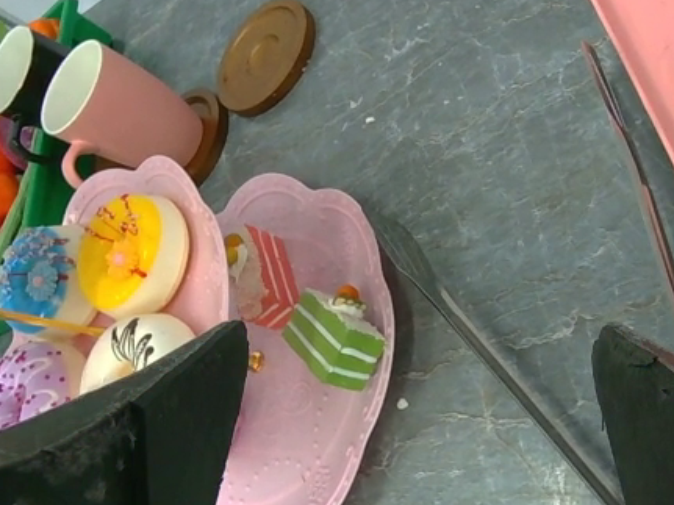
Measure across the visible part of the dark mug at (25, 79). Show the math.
Physical span: about 10.5 cm
Edge pixels: (15, 150), (32, 31)
Span in the image = sqrt((32 - 15)^2 + (150 - 31)^2) = 120 px
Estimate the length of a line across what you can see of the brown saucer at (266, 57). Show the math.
Physical span: about 10.6 cm
Edge pixels: (229, 109), (304, 6)
Span in the image = sqrt((304 - 229)^2 + (109 - 6)^2) = 127 px
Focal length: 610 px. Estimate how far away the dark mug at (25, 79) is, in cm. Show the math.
Depth = focal length * physical span / span in the image = 610 * 10.5 / 120 = 53.4 cm
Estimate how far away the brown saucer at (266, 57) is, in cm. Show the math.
Depth = focal length * physical span / span in the image = 610 * 10.6 / 127 = 50.9 cm
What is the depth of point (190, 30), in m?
0.63
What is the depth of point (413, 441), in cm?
33.8
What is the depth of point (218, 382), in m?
0.13
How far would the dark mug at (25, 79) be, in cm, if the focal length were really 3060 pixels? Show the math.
Depth = focal length * physical span / span in the image = 3060 * 10.5 / 120 = 267.8 cm
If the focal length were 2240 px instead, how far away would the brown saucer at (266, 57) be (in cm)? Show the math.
Depth = focal length * physical span / span in the image = 2240 * 10.6 / 127 = 187.0 cm
